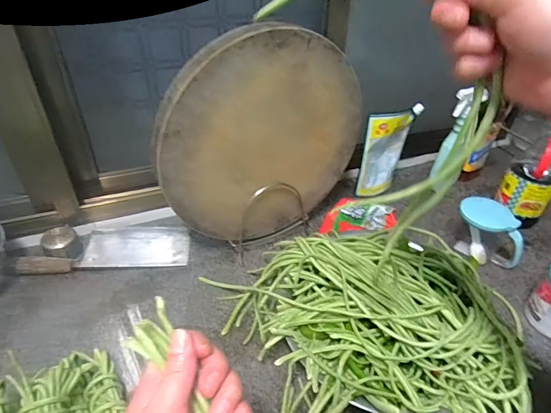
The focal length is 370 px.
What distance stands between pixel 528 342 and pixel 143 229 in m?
0.732

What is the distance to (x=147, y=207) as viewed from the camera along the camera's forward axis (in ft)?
2.714

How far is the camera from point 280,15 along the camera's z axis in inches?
28.95

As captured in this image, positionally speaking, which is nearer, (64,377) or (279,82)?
(64,377)

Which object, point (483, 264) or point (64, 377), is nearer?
point (64, 377)

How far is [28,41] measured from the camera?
1.910ft

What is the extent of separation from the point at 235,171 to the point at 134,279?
275 mm

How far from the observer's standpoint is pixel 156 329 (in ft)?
0.857

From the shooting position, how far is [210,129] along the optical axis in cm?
54.9

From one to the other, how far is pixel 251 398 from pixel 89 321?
0.986ft

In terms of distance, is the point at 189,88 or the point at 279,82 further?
the point at 279,82

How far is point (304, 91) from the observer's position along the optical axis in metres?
0.600

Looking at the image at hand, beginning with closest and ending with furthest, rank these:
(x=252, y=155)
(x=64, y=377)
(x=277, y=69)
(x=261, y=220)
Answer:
(x=64, y=377), (x=277, y=69), (x=252, y=155), (x=261, y=220)

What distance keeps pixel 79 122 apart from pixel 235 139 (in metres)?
0.319

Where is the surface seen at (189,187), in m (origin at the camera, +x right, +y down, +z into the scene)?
(-0.138, -0.030, 0.596)

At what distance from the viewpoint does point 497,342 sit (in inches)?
18.59

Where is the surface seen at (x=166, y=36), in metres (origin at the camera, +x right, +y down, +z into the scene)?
(-0.192, -0.299, 0.652)

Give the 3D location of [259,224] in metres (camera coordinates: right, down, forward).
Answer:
(-0.032, 0.035, 0.725)

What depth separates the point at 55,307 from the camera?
24.66 inches

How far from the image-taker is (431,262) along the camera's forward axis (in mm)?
565

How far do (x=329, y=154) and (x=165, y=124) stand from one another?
0.318 metres

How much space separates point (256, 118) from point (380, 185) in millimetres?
411

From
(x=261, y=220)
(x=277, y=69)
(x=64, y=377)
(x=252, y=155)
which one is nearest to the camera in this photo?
(x=64, y=377)
